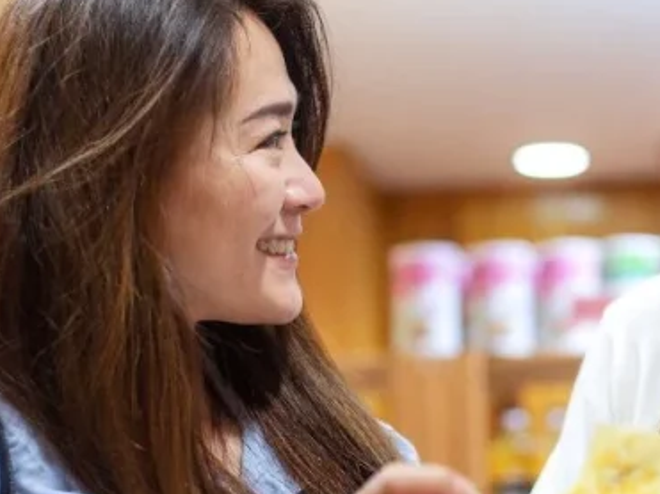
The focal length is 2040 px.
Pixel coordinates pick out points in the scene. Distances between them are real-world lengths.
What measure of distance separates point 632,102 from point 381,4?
106cm

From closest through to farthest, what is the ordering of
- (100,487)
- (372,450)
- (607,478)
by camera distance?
1. (607,478)
2. (100,487)
3. (372,450)

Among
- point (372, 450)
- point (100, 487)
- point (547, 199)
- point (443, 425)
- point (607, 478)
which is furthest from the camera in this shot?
point (547, 199)

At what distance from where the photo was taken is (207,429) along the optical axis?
1526mm

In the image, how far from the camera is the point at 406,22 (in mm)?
4543

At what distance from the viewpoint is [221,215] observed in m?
1.43

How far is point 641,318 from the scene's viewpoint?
74.7 inches

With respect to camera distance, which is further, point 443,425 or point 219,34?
point 443,425

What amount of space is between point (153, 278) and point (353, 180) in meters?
4.32

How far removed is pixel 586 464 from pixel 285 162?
0.47m

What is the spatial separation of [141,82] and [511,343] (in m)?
3.46

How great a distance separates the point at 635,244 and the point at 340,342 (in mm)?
961

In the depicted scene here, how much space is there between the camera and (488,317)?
485 centimetres

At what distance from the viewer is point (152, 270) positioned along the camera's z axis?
55.1 inches

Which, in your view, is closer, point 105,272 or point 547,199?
point 105,272

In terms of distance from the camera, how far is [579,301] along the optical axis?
4.79 meters

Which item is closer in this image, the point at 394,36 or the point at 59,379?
the point at 59,379

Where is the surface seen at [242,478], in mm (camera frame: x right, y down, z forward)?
(-64, 171, 1504)

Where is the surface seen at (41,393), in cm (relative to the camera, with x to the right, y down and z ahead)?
(-19, 10, 137)

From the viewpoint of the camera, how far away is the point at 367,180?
5922 millimetres

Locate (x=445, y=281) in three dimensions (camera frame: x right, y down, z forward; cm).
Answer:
(28, 8, 490)

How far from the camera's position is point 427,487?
3.43 feet

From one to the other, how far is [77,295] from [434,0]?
3.11 metres
